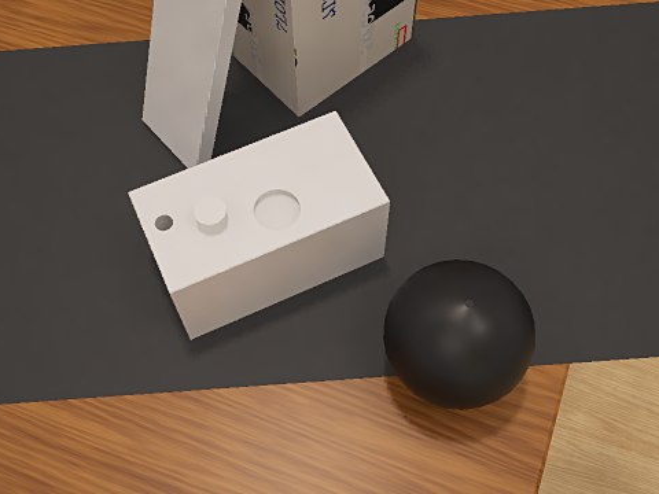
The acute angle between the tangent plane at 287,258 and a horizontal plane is 90°.
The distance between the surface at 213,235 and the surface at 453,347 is 117 mm.
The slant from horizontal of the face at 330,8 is 90°.
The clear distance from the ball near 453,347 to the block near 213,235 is 30 mm.
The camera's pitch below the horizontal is 62°.
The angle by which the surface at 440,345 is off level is 37°.
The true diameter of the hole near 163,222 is 8 mm.
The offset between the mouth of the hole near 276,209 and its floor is 4 mm.
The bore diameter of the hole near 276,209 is 22 mm.
